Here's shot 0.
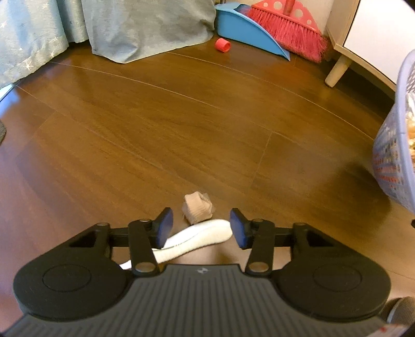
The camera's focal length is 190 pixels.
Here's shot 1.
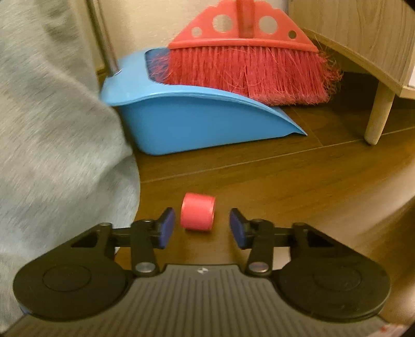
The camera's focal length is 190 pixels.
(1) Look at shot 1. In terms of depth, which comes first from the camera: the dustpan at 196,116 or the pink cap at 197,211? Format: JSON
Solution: {"estimate": "pink cap"}
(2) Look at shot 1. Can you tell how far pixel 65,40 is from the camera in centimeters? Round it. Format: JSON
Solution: {"estimate_cm": 8}
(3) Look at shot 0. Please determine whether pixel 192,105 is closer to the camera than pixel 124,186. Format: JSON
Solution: {"estimate": false}
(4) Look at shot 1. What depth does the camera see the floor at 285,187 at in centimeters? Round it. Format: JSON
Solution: {"estimate_cm": 18}
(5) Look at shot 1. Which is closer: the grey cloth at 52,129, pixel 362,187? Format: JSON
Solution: {"estimate": "grey cloth at 52,129"}
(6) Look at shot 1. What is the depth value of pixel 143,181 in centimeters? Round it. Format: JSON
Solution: {"estimate_cm": 20}
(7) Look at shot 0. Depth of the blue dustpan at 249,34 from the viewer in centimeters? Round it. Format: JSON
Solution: {"estimate_cm": 43}
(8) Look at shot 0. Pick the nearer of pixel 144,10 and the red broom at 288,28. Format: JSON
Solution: {"estimate": "pixel 144,10"}
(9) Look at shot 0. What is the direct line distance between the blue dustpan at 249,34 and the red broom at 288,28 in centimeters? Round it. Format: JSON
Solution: {"estimate_cm": 13}
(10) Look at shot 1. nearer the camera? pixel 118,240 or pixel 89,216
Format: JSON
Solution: {"estimate": "pixel 118,240"}
